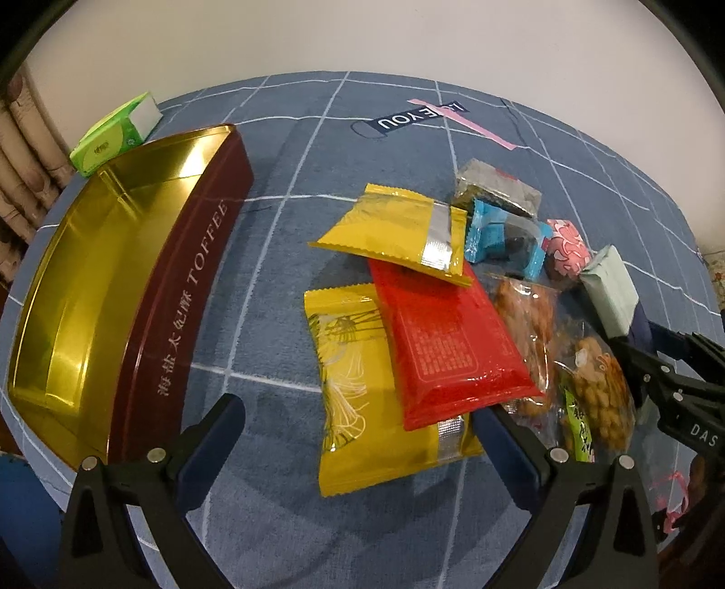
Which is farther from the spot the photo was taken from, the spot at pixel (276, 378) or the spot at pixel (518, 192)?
the spot at pixel (518, 192)

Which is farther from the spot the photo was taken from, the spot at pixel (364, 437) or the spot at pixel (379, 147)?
the spot at pixel (379, 147)

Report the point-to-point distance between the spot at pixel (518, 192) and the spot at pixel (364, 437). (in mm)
175 millimetres

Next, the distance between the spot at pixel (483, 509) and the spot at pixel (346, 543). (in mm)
70 millimetres

